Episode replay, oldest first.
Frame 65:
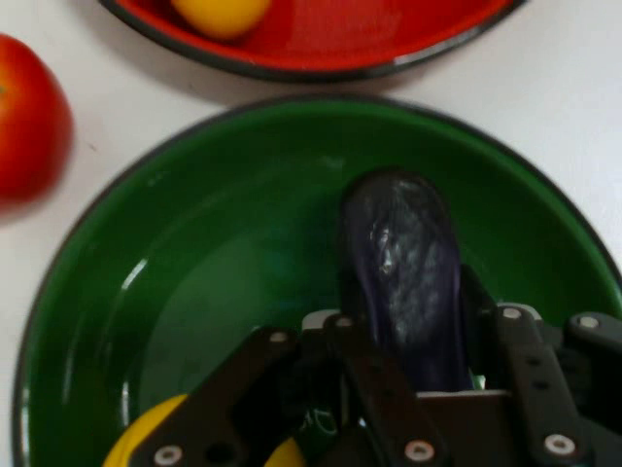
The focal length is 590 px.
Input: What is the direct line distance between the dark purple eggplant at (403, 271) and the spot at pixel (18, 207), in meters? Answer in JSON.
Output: {"estimate_m": 0.152}
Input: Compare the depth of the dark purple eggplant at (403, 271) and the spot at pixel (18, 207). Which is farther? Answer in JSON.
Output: {"estimate": "spot at pixel (18, 207)"}
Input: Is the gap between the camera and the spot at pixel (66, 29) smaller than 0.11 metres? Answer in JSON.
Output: {"estimate": false}
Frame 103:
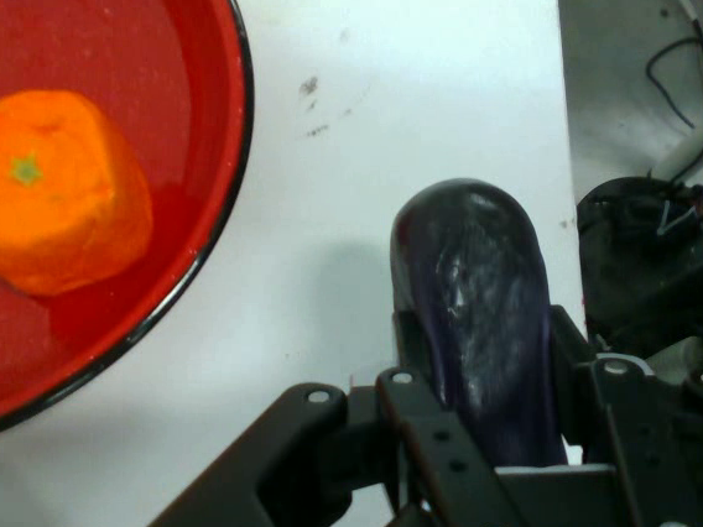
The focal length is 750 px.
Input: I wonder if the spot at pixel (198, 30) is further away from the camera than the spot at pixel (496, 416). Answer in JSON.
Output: {"estimate": true}
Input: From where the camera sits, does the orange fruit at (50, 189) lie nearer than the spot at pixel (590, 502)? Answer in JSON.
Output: {"estimate": false}
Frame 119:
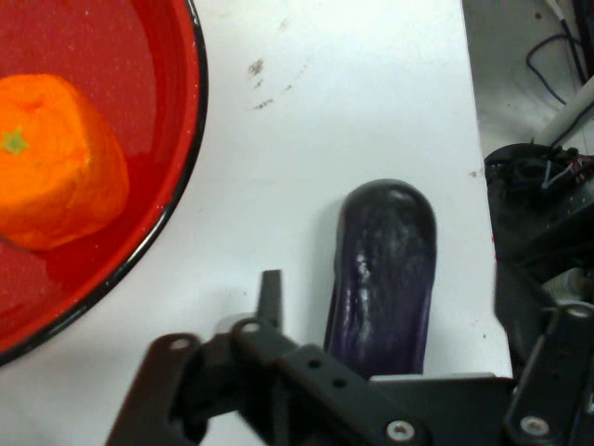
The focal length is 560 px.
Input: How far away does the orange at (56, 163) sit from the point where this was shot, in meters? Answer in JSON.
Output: {"estimate_m": 0.198}
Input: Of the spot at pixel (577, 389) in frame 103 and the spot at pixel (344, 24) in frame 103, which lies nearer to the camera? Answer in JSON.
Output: {"estimate": "spot at pixel (577, 389) in frame 103"}
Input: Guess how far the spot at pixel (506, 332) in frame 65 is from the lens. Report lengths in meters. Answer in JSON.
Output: {"estimate_m": 0.139}
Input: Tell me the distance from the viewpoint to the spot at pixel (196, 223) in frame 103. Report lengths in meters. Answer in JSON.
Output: {"estimate_m": 0.246}
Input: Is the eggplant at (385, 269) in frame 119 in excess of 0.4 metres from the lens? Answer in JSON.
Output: {"estimate": false}
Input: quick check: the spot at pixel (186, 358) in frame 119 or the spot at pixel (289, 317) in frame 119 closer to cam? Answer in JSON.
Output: {"estimate": "spot at pixel (186, 358) in frame 119"}
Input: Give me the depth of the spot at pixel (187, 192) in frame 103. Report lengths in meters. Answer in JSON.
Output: {"estimate_m": 0.272}
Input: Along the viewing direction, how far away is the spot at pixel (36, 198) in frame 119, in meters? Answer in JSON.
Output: {"estimate_m": 0.198}
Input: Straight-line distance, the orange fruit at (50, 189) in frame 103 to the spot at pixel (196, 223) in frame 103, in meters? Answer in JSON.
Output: {"estimate_m": 0.045}
